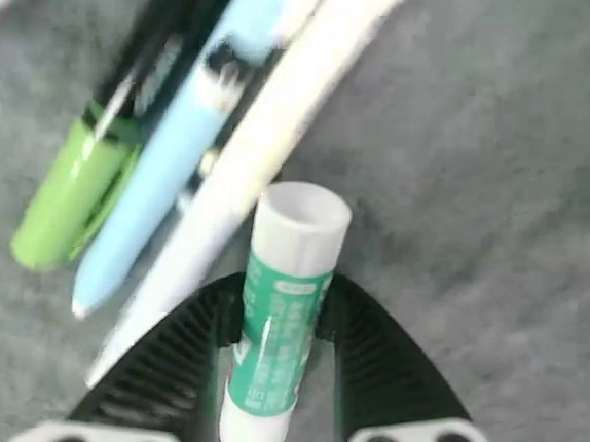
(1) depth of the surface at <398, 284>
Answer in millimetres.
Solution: 123 mm.
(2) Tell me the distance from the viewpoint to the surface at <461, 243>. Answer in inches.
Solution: 4.5 in.
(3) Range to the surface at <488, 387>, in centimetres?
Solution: 13.9 cm.
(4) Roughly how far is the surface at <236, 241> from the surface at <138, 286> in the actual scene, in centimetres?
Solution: 3.1 cm.
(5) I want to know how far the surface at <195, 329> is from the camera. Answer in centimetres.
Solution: 10.5 cm.
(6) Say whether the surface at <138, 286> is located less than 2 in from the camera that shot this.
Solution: No.
